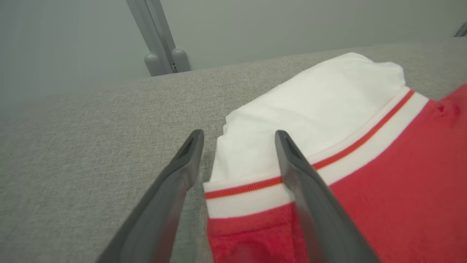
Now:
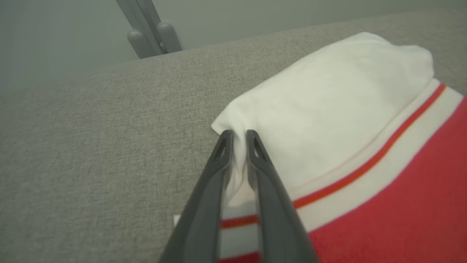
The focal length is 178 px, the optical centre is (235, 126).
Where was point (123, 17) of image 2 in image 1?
[143, 42]
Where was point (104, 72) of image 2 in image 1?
[135, 82]
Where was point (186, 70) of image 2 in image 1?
[207, 82]
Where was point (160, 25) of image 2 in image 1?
[175, 51]
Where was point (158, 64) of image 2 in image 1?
[183, 77]
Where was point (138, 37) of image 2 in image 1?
[153, 60]
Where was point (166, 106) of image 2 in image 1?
[192, 108]
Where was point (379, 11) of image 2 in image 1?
[368, 45]
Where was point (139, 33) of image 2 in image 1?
[155, 56]
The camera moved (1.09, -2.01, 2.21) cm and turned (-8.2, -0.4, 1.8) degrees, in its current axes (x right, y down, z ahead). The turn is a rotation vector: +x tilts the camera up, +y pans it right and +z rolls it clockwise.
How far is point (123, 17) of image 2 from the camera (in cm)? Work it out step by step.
Same point in image 1: (143, 42)
Lens distortion: too large to triangulate
Depth ≈ 34.0 cm
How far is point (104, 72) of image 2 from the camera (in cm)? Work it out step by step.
Same point in image 1: (135, 82)
Lens distortion: too large to triangulate
Depth ≈ 14.8 cm
